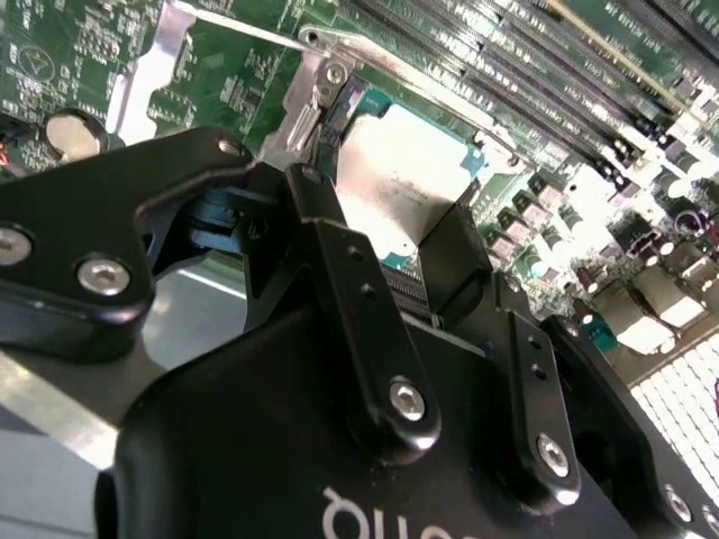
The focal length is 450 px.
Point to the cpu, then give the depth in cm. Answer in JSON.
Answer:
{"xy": [410, 168], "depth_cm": 14.9}

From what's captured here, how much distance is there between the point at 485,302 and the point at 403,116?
2.46 inches

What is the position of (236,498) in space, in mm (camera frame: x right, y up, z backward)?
(-14, -27, -52)

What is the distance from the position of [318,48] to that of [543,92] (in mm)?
86

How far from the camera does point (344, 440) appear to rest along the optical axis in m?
0.065

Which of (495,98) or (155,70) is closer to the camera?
(155,70)

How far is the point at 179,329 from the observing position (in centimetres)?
19.2

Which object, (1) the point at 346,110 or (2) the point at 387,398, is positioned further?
(1) the point at 346,110

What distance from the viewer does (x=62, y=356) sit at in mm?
63

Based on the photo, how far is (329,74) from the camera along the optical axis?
161 mm

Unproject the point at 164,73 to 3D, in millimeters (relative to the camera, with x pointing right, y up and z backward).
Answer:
(-53, 54, -122)

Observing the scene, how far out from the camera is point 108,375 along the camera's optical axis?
0.213 feet

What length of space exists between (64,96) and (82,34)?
2.6 cm

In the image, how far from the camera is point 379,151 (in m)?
0.144

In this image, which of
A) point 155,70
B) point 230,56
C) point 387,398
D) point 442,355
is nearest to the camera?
point 387,398

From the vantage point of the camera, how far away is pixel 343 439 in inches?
2.57

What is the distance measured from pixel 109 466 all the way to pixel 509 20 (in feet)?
0.558

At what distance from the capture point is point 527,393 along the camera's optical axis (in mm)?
85
